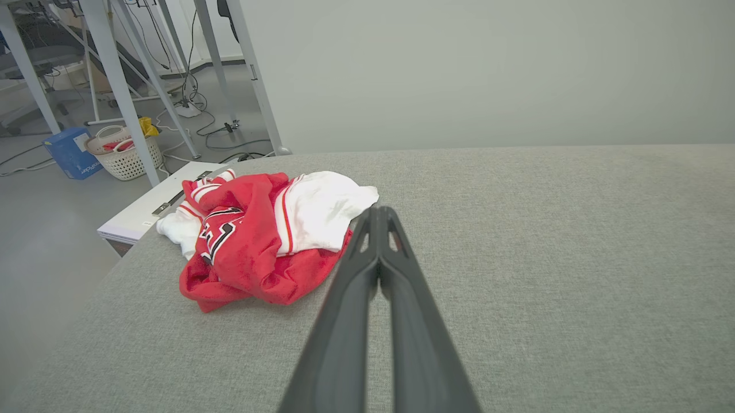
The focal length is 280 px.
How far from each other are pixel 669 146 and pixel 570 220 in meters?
0.318

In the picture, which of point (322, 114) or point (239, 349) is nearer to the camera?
point (239, 349)

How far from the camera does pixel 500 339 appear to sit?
0.682 ft

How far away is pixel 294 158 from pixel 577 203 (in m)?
0.407

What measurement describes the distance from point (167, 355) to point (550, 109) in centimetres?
74.3

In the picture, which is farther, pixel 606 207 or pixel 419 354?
pixel 606 207

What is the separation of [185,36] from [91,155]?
5.708 feet

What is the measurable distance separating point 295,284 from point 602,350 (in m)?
0.234

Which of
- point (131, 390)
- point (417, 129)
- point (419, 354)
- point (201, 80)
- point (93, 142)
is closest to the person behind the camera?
point (419, 354)

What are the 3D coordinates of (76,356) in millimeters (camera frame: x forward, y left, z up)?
(232, 258, -143)

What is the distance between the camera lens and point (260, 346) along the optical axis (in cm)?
22.3

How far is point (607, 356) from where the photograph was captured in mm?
191

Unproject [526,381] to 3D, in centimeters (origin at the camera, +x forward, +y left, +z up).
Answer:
(18.7, -11.0, -12.7)

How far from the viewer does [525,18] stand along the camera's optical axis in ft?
1.635

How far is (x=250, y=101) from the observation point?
1.918 m

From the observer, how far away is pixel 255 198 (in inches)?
10.29

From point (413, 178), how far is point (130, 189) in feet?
4.247

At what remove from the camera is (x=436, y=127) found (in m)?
0.658

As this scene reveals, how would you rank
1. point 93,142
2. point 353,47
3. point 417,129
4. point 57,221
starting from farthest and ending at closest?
point 93,142 → point 57,221 → point 417,129 → point 353,47

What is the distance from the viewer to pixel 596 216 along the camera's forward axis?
0.292 meters

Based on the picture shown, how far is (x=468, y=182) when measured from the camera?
14.20 inches

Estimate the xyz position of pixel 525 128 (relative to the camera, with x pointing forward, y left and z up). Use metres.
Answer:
(0.627, -0.359, 0.155)

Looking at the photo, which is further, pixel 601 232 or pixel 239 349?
pixel 601 232
